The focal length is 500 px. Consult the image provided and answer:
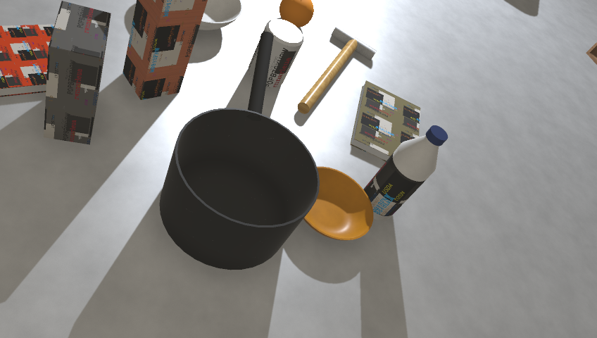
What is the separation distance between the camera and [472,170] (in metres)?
1.057

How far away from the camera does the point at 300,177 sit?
0.737 meters

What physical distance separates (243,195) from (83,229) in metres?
0.234

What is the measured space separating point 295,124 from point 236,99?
0.117 m

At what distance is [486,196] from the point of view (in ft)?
3.349

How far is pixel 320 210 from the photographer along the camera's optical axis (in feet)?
2.651

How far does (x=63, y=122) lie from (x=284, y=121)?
378 mm

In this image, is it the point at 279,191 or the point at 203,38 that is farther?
the point at 203,38

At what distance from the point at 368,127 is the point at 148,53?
43.9cm

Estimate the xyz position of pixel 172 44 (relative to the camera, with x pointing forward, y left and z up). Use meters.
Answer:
(0.749, 0.190, 0.188)

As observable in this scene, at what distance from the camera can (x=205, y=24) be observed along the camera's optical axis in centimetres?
93.1

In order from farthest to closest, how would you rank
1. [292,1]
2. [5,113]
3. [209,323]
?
[292,1] → [5,113] → [209,323]

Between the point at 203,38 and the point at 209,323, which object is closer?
the point at 209,323

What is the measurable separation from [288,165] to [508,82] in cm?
91.4

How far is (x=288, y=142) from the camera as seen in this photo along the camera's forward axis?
0.739m

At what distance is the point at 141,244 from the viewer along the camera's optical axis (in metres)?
0.651

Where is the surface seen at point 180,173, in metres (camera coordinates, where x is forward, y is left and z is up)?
(0.603, 0.143, -0.006)

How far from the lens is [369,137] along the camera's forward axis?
3.141ft

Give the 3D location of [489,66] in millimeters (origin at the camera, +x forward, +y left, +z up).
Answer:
(1412, -542, 290)

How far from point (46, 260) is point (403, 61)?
92.7 cm

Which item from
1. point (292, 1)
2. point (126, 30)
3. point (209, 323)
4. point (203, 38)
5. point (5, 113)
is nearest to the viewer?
point (209, 323)

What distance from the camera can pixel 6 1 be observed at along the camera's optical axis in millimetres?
826
